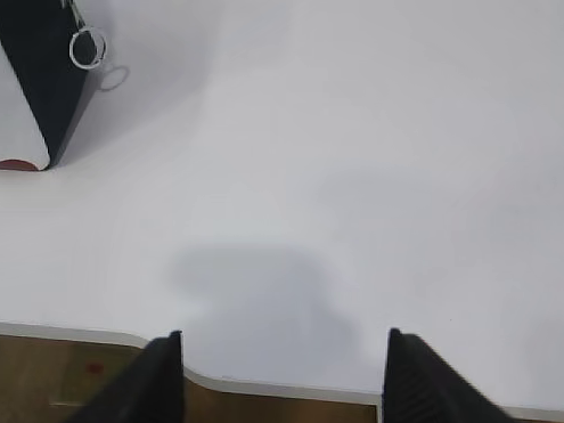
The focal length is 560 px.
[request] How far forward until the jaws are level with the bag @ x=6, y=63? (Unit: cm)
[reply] 26.0 centimeters
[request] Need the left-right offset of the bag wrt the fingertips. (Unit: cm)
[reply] Left: 16.1 centimeters
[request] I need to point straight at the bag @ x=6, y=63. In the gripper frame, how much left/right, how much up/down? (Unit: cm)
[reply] Left: 16.1 centimeters / up: 3.7 centimeters
